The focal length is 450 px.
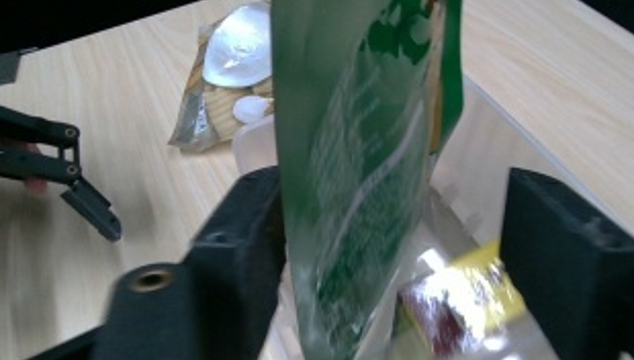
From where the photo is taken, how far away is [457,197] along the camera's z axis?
0.28 meters

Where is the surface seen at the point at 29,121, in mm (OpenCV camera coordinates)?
(-157, -32, 255)

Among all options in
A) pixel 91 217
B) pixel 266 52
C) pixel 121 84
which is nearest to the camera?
pixel 91 217

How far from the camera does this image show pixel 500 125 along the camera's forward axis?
0.21 m

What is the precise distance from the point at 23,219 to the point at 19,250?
0.082ft

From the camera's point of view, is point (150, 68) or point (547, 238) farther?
point (150, 68)

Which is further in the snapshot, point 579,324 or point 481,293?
point 481,293

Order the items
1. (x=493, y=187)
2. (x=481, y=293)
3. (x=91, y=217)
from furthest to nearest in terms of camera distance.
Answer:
(x=91, y=217), (x=493, y=187), (x=481, y=293)

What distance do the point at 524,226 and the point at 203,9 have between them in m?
0.44

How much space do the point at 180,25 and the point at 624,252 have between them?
45.0 centimetres

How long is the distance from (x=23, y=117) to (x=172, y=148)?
0.351ft

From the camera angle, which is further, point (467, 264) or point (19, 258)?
point (19, 258)

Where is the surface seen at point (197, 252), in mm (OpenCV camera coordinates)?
(-18, 11, 68)

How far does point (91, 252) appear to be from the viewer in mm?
300

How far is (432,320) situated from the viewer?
12.4cm

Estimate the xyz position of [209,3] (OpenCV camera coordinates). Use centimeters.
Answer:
(-11.0, -18.3, 46.1)

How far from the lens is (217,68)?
1.168ft

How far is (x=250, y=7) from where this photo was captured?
14.94 inches

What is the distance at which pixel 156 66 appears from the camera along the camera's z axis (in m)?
0.41

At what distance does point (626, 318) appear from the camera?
67 millimetres

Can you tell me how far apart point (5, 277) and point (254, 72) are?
212 millimetres

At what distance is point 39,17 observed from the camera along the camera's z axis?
0.55 metres

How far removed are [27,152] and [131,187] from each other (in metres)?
0.08
